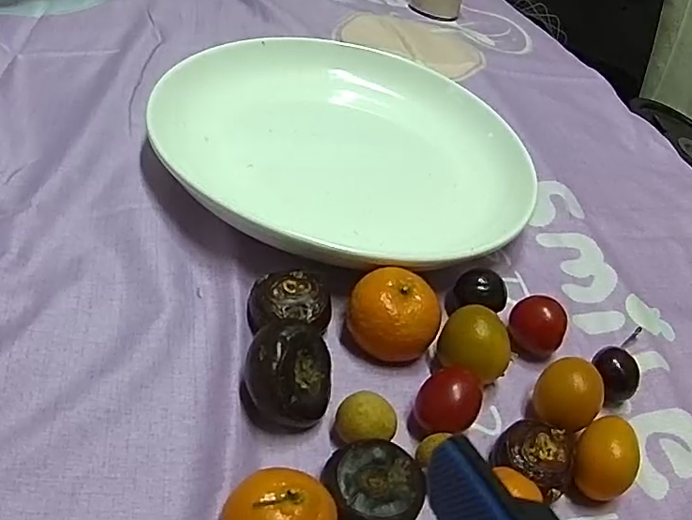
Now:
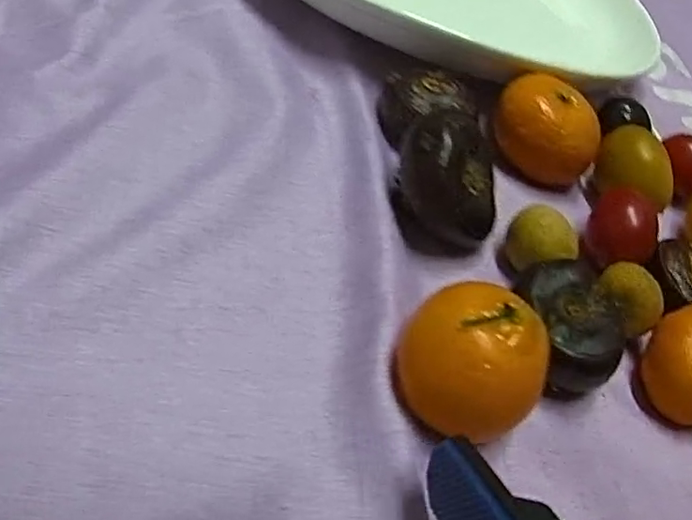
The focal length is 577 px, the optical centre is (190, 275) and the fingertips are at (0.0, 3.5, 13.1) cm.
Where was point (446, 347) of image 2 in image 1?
out of view
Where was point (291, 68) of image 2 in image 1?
[183, 267]
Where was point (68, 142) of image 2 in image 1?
[0, 342]
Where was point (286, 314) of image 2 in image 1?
[152, 483]
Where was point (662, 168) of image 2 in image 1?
[496, 344]
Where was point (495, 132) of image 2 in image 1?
[347, 320]
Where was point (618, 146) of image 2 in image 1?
[457, 327]
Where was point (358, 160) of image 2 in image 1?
[223, 356]
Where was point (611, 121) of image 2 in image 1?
[463, 297]
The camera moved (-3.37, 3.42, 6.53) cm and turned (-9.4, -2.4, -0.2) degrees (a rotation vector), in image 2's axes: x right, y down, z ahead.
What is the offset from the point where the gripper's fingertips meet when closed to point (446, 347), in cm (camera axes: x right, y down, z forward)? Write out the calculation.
Same point in image 1: out of view, so can't triangulate
Depth ≈ 12.2 cm
Right of the camera ≈ 5.8 cm
Down from the camera ≈ 1.7 cm
Offset = (right, down, depth) - fingertips = (5.8, 1.7, 12.2) - (0.0, 3.5, 13.1) = (5.8, -1.8, -0.9) cm
Would closing now pinch that exact spot? no
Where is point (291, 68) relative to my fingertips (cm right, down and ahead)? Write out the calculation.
Same point in image 1: (183, 267)
Lens distortion: too large to triangulate
Depth ≈ 22.9 cm
Right of the camera ≈ 4.2 cm
Down from the camera ≈ -8.7 cm
Offset = (right, down, depth) - fingertips = (4.2, -8.7, 22.9) - (0.0, 3.5, 13.1) = (4.2, -12.2, 9.8) cm
Would closing now pinch that exact spot? no
